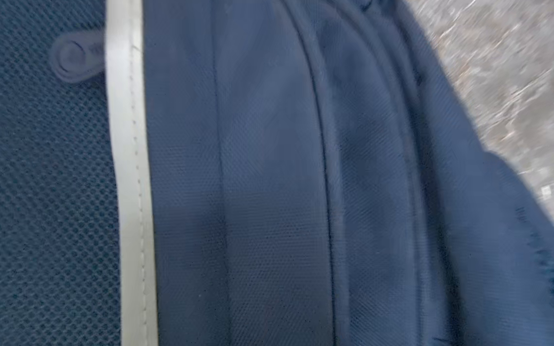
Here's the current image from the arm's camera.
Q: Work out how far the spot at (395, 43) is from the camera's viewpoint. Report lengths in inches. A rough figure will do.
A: approximately 4 in
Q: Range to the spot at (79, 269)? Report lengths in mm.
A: approximately 85 mm
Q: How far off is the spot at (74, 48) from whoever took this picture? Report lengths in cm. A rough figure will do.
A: approximately 10 cm
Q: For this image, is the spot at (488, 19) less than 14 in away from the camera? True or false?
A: true
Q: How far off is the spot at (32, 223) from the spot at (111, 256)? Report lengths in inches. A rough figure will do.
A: approximately 1 in
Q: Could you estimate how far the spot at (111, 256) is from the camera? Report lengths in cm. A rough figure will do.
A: approximately 9 cm
